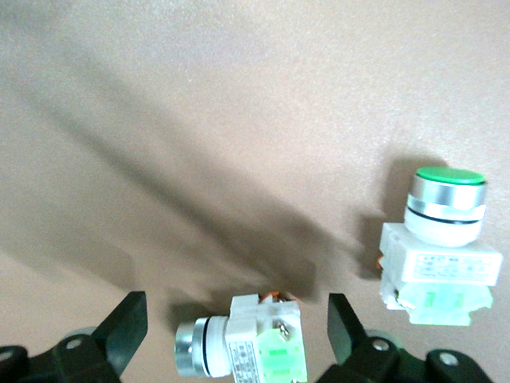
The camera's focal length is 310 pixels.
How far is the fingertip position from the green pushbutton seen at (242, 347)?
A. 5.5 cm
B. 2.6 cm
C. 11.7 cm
B.
